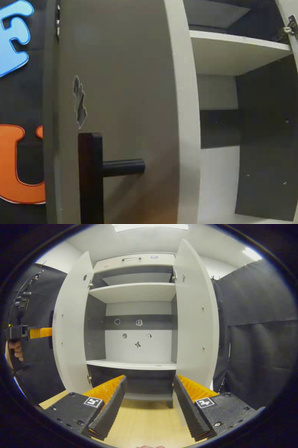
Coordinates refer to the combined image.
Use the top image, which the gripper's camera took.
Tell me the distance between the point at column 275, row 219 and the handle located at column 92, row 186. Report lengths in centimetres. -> My estimate is 54 cm.
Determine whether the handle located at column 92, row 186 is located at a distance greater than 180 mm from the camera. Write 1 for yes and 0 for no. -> 0
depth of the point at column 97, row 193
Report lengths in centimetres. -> Around 11 cm.
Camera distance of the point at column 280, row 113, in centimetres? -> I'd say 50 cm.
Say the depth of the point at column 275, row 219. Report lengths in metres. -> The depth is 0.47 m.
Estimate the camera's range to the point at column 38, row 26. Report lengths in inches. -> That's 28 in.
